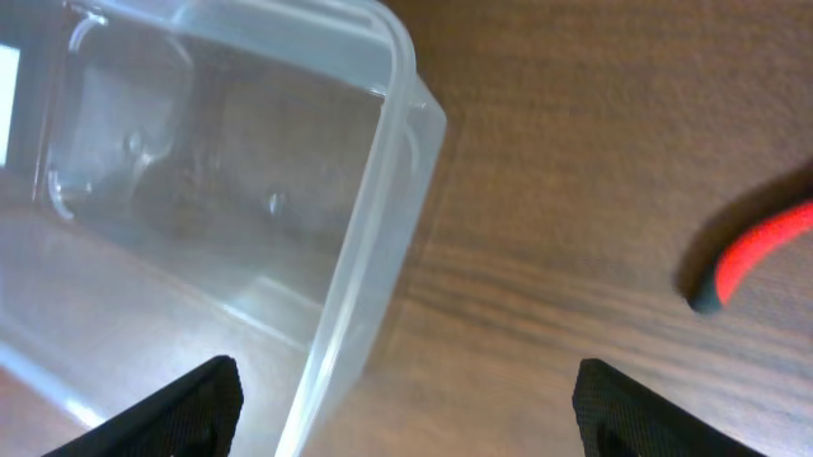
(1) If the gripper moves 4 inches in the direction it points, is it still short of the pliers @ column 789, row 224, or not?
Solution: no
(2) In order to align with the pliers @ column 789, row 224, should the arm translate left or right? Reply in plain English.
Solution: Relative to the end effector, the pliers @ column 789, row 224 falls on the right.
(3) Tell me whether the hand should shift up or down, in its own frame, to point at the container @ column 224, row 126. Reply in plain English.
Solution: In gripper coordinates, pointing straight at the container @ column 224, row 126 requires the gripper to move up.
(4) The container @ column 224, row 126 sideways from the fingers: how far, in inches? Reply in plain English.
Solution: The lateral shift required before the jaws line up with the container @ column 224, row 126 is 4.5 inches left.
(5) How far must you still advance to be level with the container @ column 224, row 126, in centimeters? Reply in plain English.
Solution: The forward distance from the fingertips along the gripper's pointing direction to the container @ column 224, row 126 is 19.1 centimeters.
